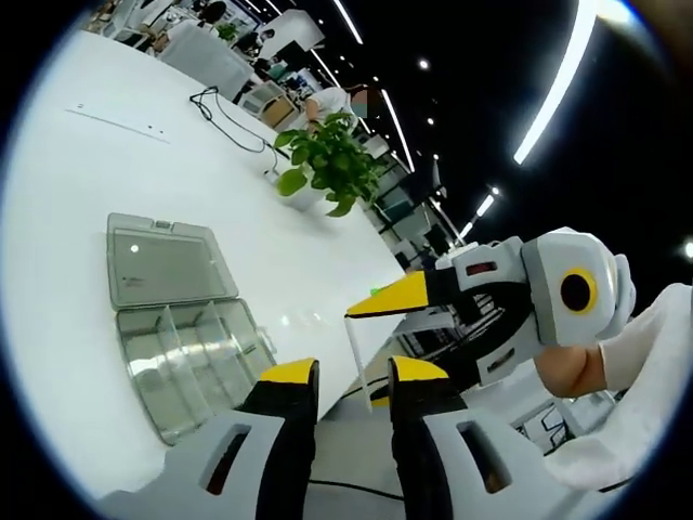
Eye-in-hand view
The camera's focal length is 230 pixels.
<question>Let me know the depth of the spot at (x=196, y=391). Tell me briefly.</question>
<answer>Depth: 15.9 cm.</answer>
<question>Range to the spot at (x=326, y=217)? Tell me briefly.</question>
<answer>90.3 cm or so.</answer>
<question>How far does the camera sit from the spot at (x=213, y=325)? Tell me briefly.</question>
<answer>Looks like 22.9 cm.</answer>
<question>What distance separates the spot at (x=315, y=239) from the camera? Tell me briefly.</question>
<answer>Close to 66.7 cm.</answer>
